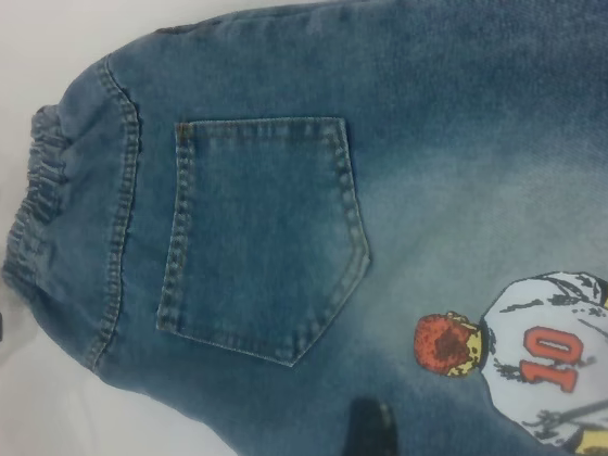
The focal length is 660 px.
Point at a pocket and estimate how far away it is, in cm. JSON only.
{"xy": [269, 255], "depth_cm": 34.1}
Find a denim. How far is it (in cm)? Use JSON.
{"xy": [267, 187], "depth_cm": 34.6}
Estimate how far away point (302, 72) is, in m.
0.331
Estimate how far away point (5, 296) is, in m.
0.503
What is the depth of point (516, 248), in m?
0.264
